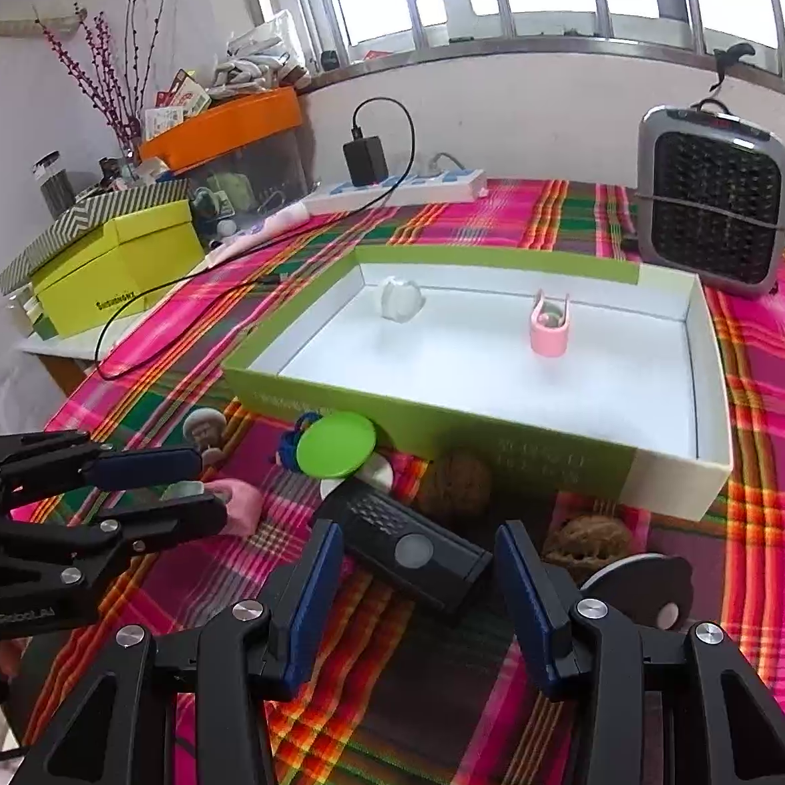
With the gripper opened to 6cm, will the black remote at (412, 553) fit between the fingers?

yes

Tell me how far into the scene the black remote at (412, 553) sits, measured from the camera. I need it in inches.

5.2in or so.

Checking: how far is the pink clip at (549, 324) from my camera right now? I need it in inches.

The camera is 8.6in from the pink clip at (549, 324).

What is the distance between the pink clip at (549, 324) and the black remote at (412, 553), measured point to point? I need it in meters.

About 0.153m apart.

